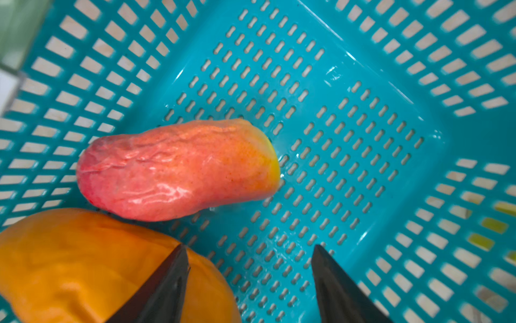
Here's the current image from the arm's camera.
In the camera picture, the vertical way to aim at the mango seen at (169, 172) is up.
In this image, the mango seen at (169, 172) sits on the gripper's left.
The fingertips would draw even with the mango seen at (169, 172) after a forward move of 17 millimeters.
